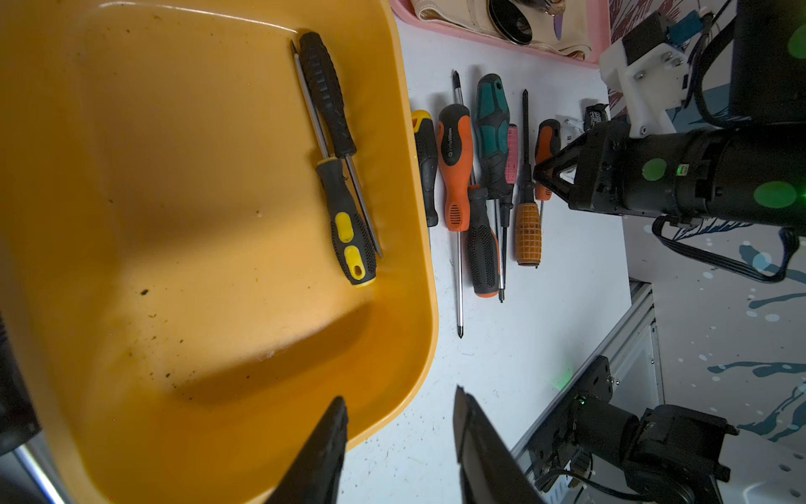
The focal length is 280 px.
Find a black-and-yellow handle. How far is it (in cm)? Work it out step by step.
Location: (351, 235)
Opposite edges: (331, 227), (360, 217)
Size in pixels = sqrt((360 - 331)^2 + (227 - 217)^2) = 31 px
Actual size ≈ 2.1 cm
Distance from the camera = focal length * actual size / size in pixels = 280 * 2.1 / 31 = 19.0 cm
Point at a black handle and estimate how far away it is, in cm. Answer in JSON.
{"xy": [326, 92], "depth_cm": 18.0}
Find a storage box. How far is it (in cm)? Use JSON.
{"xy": [175, 218], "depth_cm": 15.4}
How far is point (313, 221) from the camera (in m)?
0.19
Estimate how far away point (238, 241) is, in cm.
17.0
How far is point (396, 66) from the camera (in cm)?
15.0
